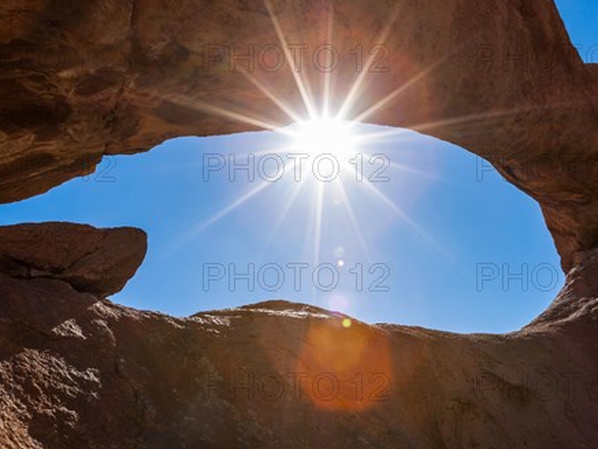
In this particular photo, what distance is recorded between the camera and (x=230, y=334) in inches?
200

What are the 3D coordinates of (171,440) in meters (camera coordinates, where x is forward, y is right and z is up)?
(3.78, -0.82, -1.40)

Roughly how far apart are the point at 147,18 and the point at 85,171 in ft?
7.63

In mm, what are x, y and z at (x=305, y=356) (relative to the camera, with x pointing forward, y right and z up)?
(5062, 66, -1176)

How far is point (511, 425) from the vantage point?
5.11m

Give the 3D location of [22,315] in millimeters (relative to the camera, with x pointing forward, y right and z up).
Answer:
(4112, -1934, -636)

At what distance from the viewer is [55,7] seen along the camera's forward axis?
3.81 m

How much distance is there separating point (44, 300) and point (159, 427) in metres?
1.43

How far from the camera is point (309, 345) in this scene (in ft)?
17.0

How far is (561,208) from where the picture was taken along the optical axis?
9043mm

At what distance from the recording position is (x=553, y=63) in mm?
7473

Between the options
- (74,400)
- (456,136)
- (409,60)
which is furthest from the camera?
(456,136)

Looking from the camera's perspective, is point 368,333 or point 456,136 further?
point 456,136

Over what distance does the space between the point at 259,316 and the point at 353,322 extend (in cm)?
92

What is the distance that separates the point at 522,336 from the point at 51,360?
509 centimetres

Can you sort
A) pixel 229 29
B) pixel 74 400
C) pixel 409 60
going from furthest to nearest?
pixel 409 60 > pixel 229 29 > pixel 74 400

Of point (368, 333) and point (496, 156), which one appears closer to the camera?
point (368, 333)

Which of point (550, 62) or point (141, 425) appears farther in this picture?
point (550, 62)

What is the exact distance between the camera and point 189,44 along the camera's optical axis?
466cm

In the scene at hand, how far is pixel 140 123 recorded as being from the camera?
5412mm

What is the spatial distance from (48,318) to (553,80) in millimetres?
6792

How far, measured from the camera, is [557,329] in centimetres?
688

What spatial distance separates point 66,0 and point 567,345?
6.16 meters
